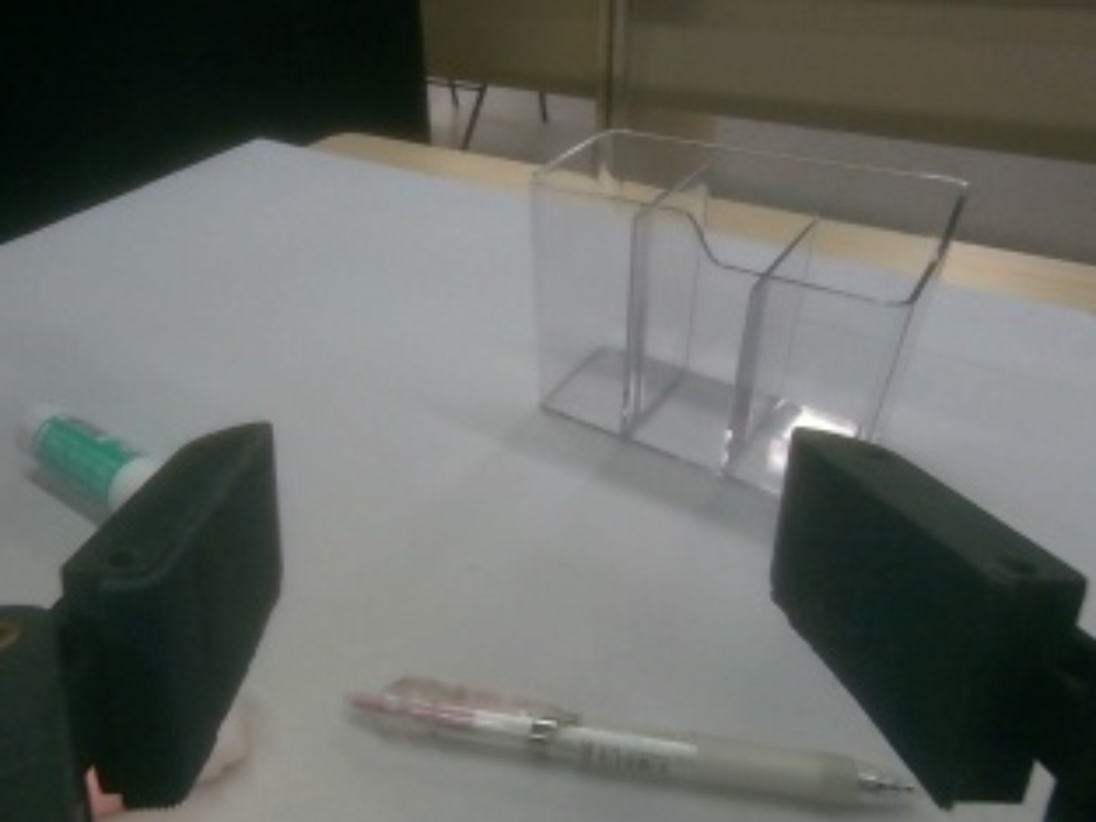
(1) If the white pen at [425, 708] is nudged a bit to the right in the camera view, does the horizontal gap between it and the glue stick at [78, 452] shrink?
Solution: No
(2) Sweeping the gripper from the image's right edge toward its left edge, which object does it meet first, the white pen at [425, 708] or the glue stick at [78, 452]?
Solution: The white pen
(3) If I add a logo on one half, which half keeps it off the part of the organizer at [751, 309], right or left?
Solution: Left
